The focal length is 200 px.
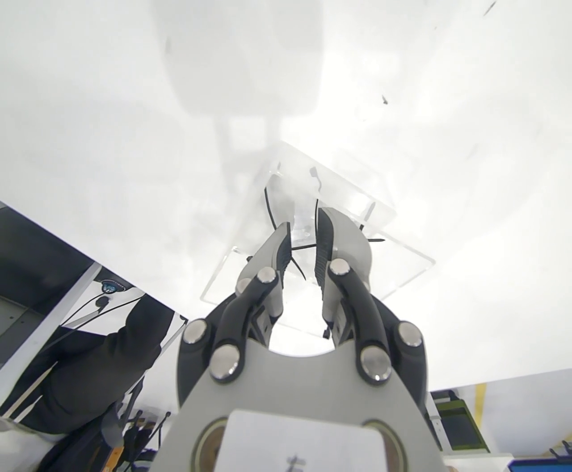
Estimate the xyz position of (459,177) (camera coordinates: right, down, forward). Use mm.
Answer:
(95, -26, 120)

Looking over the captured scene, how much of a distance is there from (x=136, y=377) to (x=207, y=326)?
88.3 cm

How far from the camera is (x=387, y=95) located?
0.319 feet

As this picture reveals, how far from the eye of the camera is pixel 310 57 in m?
0.089

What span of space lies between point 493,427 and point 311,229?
470.3cm

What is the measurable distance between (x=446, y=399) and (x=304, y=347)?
295.1cm

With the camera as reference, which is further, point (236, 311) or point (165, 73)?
point (165, 73)

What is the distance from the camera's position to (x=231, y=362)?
0.055 metres

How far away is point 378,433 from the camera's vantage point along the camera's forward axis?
0.044 metres

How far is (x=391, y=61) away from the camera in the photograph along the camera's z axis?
0.295ft

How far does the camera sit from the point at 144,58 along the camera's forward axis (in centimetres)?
8.9

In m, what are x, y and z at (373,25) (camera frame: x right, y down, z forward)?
(0.029, -0.082, 0.083)

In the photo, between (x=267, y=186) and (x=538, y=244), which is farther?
(x=538, y=244)

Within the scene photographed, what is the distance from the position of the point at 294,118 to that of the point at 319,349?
0.255 meters

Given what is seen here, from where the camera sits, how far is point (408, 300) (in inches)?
7.42

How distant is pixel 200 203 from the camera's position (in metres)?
0.131

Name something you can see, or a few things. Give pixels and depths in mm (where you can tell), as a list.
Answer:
- flat clear plate (401,263)
- clear plastic stand (353,195)
- zip tie (303,246)
- tabletop (134,90): 96 mm

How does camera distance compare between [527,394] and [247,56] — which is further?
[527,394]
